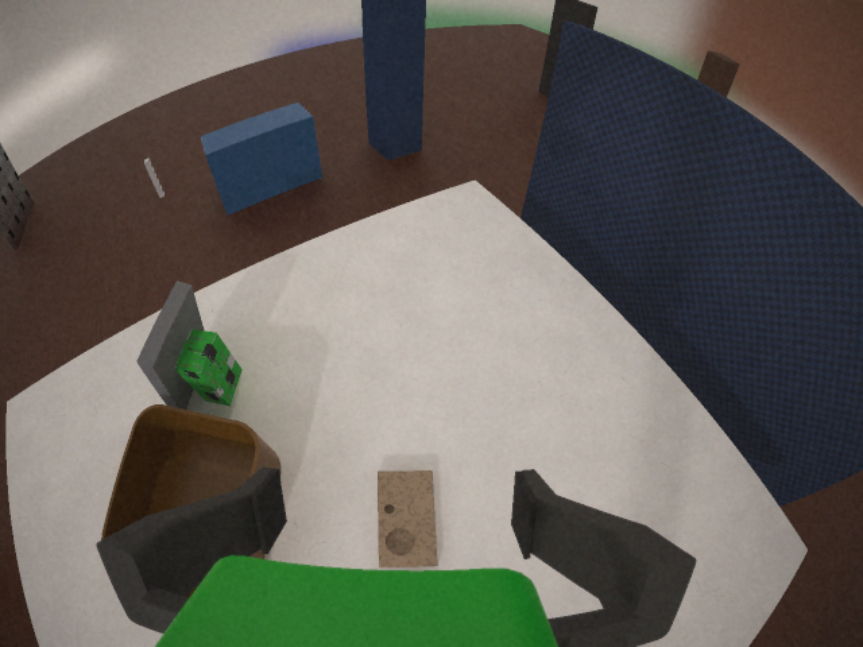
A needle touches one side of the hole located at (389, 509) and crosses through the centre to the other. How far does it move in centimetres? Approximately 0.9 cm.
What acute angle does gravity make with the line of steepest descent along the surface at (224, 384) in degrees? Approximately 0 deg.
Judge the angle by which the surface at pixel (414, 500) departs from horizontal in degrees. Approximately 0 deg.
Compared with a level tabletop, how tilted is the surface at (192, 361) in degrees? Approximately 0 deg.
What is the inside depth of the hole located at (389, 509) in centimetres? Approximately 0.6 cm.
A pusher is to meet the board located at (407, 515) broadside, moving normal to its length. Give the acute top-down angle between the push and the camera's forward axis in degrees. Approximately 87 deg.
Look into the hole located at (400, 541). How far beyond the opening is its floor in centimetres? Approximately 0.7 cm.
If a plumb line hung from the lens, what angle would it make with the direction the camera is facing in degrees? Approximately 35 deg.
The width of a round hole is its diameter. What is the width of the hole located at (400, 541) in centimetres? Approximately 2.6 cm.
